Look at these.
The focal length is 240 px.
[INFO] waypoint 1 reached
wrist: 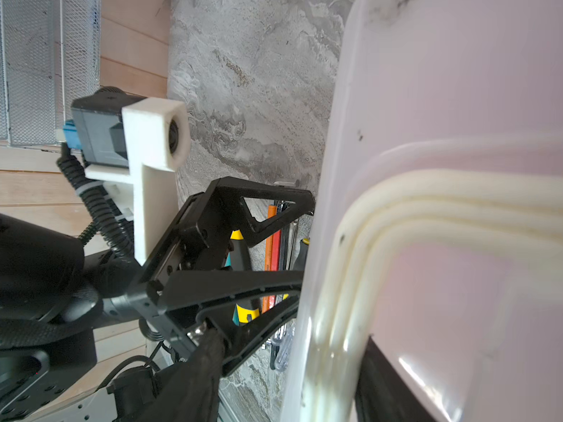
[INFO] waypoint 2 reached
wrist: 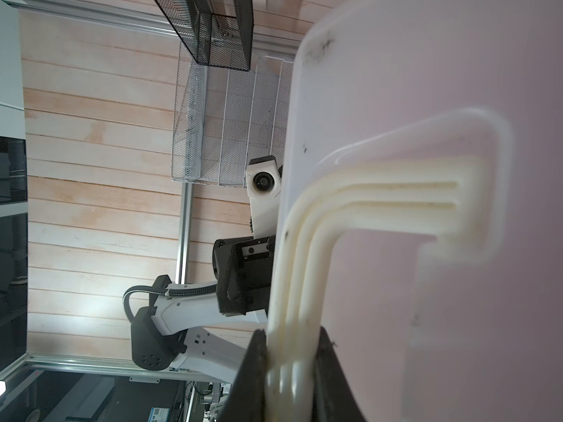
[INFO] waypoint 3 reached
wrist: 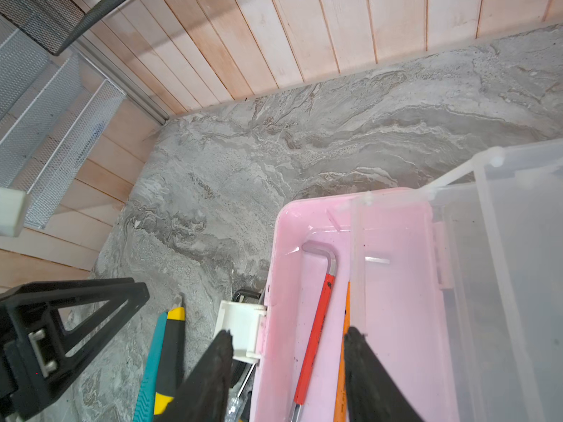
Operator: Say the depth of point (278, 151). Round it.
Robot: 43 cm
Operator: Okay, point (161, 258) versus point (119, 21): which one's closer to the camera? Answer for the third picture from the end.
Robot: point (161, 258)
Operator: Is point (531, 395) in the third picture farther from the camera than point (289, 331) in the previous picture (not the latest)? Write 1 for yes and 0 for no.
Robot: 1
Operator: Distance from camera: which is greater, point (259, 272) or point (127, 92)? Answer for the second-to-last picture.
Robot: point (127, 92)
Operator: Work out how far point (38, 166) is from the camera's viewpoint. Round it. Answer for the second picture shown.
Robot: 73 cm
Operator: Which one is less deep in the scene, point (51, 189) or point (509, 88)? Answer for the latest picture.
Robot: point (509, 88)
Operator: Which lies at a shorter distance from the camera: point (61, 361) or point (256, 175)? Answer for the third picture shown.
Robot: point (61, 361)
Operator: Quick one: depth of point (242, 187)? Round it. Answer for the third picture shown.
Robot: 44 cm
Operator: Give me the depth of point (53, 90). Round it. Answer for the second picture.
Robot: 70 cm
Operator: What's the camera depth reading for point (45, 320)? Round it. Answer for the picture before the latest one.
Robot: 80 cm
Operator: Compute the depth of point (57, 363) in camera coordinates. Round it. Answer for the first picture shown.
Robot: 18 cm
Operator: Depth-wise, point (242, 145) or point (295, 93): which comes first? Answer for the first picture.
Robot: point (295, 93)
